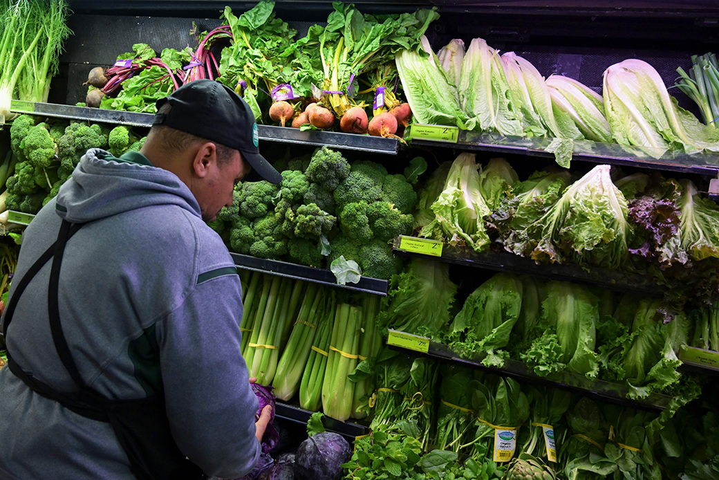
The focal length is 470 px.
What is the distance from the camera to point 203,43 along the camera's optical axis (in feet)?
10.6

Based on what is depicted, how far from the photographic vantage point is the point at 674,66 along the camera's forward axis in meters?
2.50

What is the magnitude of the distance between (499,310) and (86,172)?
1805mm

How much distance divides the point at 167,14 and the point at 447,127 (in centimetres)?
254

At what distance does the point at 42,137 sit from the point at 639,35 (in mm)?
3751

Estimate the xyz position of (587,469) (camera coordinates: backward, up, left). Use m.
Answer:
(-2.13, -1.04, -1.03)

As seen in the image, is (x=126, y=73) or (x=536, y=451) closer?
(x=536, y=451)

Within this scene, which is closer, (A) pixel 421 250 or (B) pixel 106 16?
(A) pixel 421 250

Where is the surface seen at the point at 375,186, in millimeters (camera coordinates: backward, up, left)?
(-2494, 284, -82)

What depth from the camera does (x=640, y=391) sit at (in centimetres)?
194

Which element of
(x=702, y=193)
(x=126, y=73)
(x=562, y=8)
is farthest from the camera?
(x=126, y=73)

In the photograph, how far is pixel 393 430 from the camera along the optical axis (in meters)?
2.32

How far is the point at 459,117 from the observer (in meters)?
2.21

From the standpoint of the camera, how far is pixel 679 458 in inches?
82.5

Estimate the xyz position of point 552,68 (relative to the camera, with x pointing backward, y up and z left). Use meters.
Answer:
(-2.69, 0.98, -1.10)

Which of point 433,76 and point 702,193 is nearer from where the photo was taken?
point 702,193

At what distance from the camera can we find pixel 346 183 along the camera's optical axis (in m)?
2.47

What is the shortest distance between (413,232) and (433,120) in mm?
584

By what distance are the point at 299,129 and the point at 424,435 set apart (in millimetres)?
1699

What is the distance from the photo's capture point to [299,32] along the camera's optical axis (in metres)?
3.19

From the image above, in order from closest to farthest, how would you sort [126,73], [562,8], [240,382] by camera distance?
[240,382] < [562,8] < [126,73]

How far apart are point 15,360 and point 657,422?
2365mm

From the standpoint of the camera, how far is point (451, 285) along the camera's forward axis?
8.27ft
